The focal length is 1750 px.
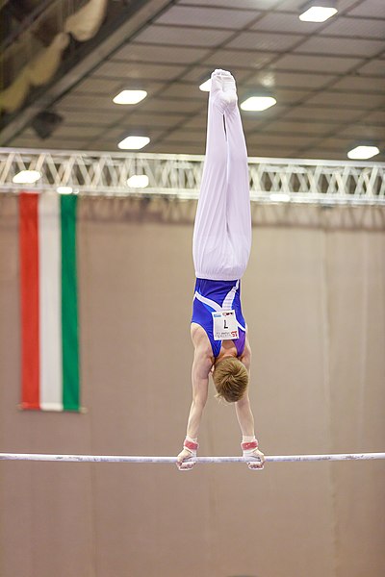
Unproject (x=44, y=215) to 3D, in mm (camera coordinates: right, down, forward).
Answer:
(-1129, -555, 13380)

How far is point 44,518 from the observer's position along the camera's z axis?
13.0 meters

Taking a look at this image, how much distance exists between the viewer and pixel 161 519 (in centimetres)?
1328

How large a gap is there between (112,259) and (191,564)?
7.96 ft

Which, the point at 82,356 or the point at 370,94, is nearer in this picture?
the point at 82,356

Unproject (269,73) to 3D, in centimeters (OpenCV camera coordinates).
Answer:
(66, -186, 1516)

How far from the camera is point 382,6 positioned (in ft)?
45.2

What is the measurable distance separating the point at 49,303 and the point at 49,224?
0.61 meters

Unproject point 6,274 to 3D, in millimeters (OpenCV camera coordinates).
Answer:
(-1404, -105, 13200)

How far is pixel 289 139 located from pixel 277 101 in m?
1.03

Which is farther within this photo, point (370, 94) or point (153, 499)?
point (370, 94)

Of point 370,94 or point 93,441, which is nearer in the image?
point 93,441

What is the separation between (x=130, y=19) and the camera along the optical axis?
13.5 m

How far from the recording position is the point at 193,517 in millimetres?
13392

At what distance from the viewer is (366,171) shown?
14534 mm

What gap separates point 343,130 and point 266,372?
138 inches

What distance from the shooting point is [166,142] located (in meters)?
16.6

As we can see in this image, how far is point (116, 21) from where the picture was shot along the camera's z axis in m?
13.5

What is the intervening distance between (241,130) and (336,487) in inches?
227

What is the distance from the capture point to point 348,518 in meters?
14.0

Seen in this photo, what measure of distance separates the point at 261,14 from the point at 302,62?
3.96ft
